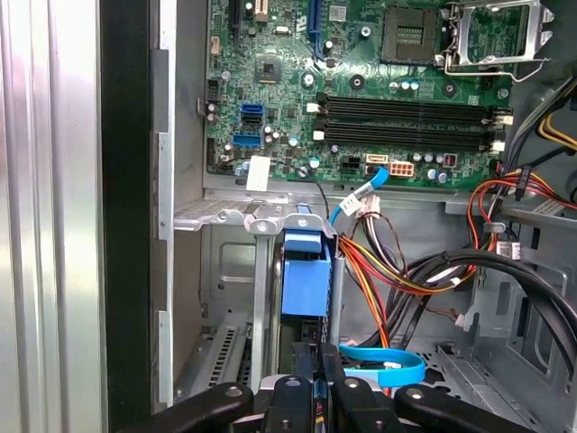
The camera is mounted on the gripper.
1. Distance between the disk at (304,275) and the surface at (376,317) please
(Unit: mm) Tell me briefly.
Close to 113 mm.
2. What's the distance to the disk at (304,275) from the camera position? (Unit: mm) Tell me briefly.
Its depth is about 164 mm.
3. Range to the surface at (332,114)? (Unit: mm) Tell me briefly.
It's 282 mm away.
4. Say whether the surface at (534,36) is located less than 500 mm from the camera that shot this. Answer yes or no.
Yes
